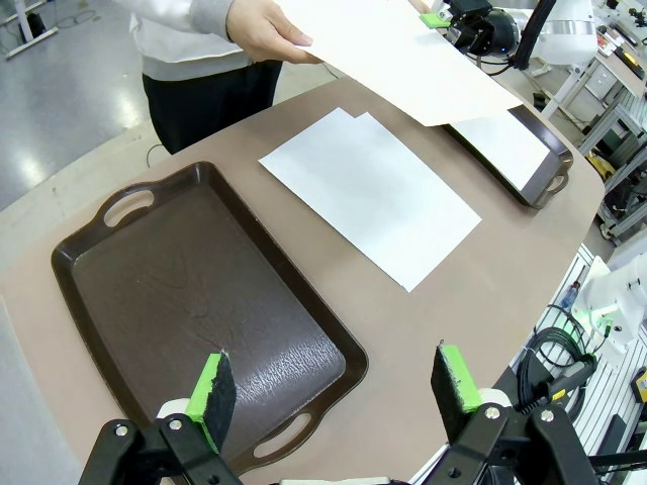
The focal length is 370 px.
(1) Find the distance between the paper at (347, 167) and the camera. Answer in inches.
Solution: 23.6
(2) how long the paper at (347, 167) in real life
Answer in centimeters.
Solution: 32.2
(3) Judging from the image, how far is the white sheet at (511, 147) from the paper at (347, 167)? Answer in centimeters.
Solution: 39.8
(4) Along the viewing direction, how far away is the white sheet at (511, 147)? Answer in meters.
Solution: 0.711
